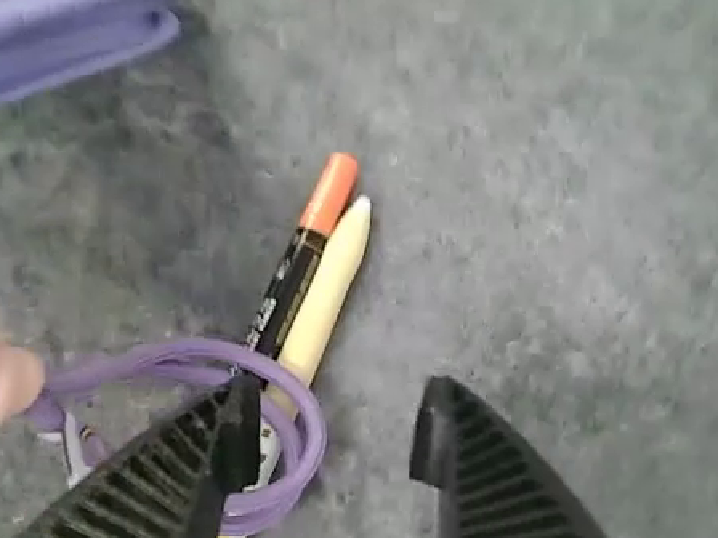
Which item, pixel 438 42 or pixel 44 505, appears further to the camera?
pixel 438 42

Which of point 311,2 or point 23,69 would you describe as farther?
point 311,2

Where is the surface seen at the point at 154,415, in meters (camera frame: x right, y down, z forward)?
(-0.059, 0.042, 0.204)

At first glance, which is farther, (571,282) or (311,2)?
(311,2)

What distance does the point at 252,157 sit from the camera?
0.226m

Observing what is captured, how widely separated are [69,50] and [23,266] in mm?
69

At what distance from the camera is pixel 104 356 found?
0.686 ft

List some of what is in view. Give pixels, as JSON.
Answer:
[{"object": "purple pull cord", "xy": [313, 437]}]

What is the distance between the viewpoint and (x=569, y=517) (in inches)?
3.80

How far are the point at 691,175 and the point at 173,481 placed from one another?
18.3 cm

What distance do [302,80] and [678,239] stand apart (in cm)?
12.4

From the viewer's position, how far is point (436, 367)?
8.16 inches

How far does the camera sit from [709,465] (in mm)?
199

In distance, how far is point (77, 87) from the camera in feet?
0.765

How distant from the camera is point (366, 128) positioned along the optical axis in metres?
0.228

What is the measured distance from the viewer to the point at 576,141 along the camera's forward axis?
226mm

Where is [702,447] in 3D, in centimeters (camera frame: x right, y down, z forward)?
(9.3, 4.8, 20.1)

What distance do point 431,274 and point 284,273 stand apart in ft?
0.143
